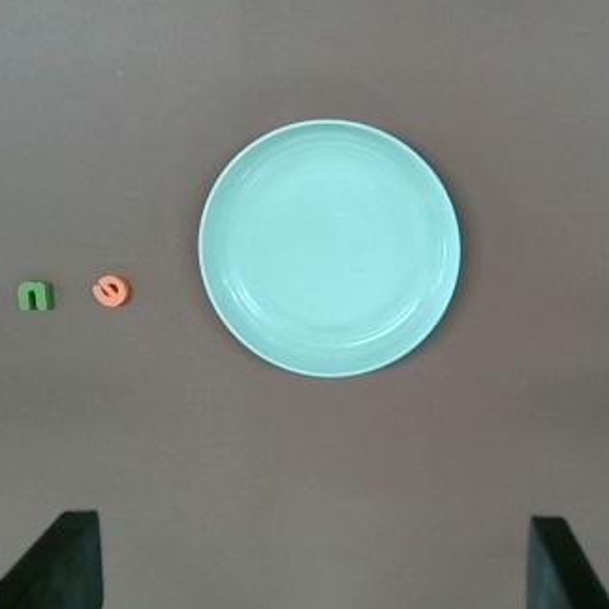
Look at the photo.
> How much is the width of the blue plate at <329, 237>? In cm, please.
~19.9 cm.
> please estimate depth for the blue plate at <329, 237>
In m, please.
~0.570 m.
